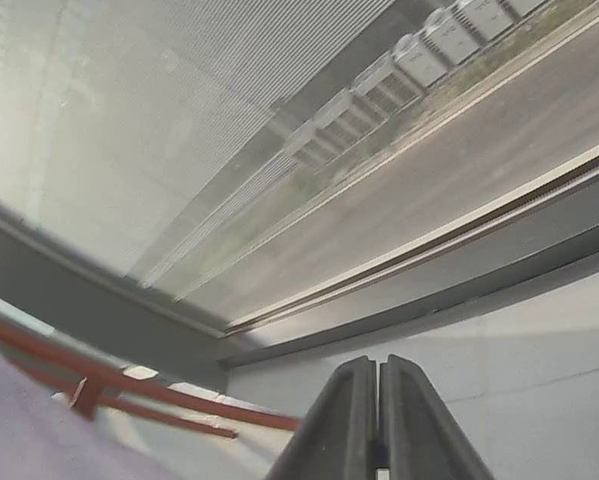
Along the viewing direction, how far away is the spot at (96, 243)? 82.5cm
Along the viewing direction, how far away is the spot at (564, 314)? 40.8cm
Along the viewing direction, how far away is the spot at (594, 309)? 37.6cm
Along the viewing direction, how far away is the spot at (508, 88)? 33.1cm
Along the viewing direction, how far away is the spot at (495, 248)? 47.5cm
